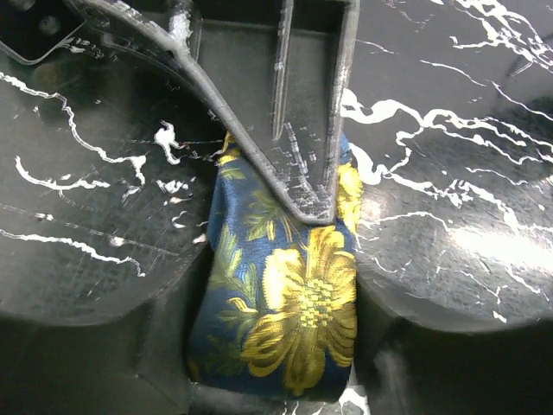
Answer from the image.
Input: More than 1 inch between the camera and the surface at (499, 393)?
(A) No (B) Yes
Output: (B)
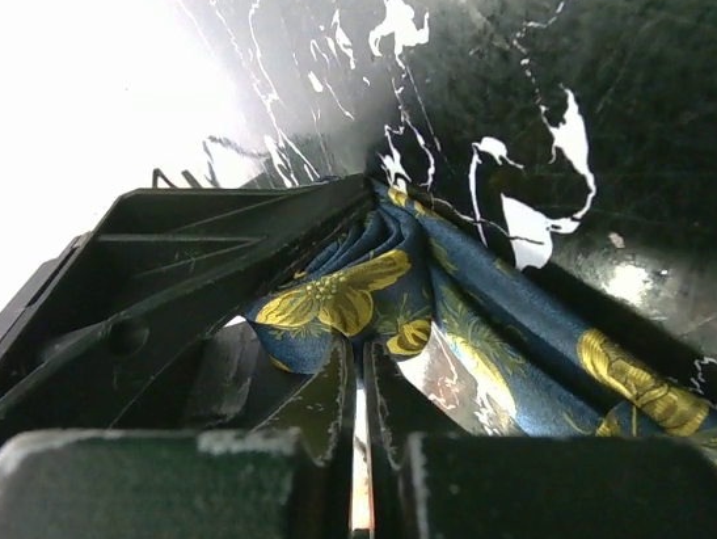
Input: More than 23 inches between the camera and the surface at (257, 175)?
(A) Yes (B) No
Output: (B)
